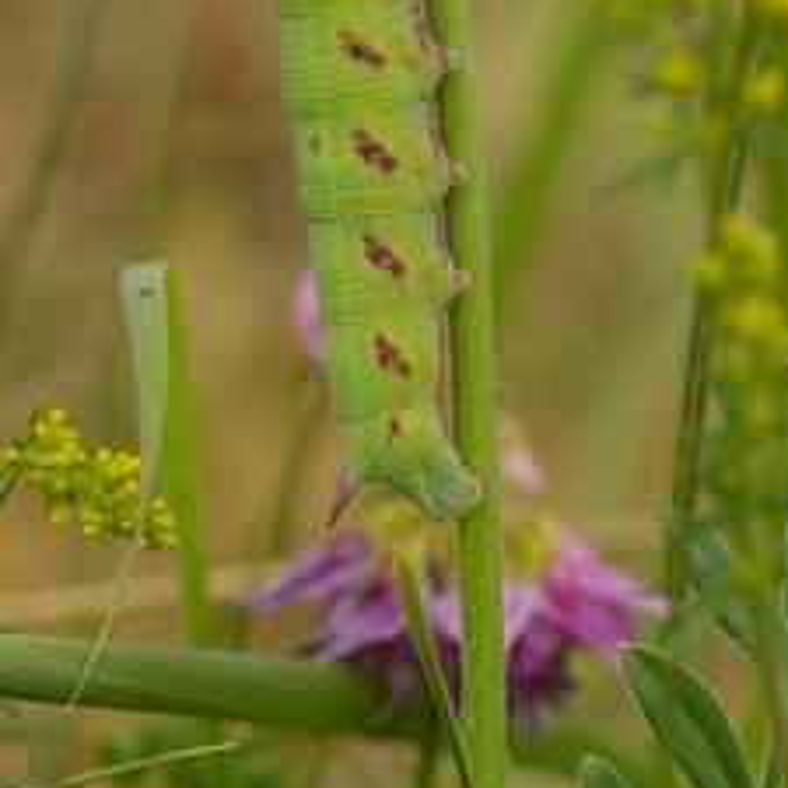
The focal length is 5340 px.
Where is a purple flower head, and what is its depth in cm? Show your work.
Location: (530, 614)
Opposite edges: (250, 600), (660, 614)
Span in the image = sqrt((660 - 250)**2 + (614 - 600)**2) = 410 px
True span ~ 2.5 cm
Distance from the camera = focal length * true span / span in the image = 5340 * 2.5 / 410 = 32.6 cm
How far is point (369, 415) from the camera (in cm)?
25.1
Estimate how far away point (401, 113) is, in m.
0.244
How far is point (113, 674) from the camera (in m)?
0.270
